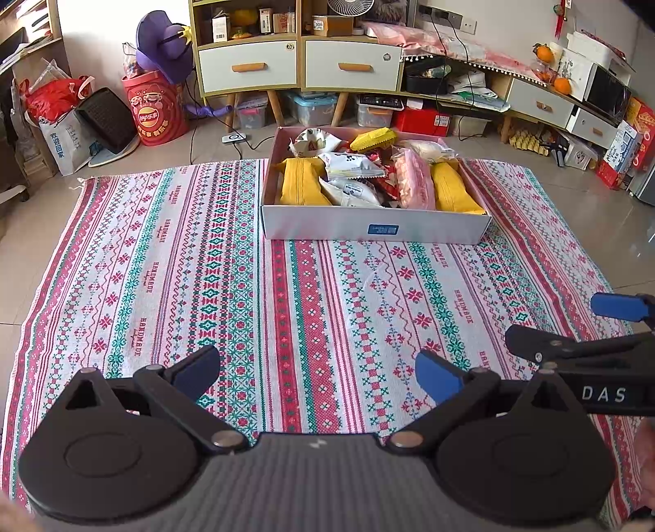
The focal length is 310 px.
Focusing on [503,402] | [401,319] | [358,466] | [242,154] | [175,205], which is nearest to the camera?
[358,466]

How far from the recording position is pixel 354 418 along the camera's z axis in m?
0.212

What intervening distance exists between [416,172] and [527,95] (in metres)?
1.303

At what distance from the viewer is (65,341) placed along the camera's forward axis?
0.231 metres

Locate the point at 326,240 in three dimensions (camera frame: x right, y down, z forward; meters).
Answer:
(0.009, -0.043, 0.325)

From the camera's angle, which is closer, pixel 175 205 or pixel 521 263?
pixel 521 263

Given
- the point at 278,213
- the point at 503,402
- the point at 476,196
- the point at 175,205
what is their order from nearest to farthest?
the point at 503,402
the point at 278,213
the point at 476,196
the point at 175,205

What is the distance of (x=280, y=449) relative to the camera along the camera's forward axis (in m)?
0.056

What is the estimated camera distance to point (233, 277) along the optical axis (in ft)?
0.966

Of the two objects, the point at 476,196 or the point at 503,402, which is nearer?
the point at 503,402

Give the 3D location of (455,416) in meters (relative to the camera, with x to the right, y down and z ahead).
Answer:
(0.035, 0.034, 0.066)

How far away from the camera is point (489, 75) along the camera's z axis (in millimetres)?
1003

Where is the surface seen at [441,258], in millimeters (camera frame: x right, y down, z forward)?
(133, -24, 312)

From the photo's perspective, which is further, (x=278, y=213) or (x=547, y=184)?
(x=547, y=184)

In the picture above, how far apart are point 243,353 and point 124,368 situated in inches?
4.50

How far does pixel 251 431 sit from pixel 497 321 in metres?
0.247

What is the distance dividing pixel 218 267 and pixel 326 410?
0.176 meters

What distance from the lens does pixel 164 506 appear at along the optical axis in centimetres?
3.6

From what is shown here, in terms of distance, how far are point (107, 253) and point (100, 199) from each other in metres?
0.135

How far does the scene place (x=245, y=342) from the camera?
252mm

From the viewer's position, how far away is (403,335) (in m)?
0.254

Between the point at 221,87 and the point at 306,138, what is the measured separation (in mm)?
875

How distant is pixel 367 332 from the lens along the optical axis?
0.256 metres
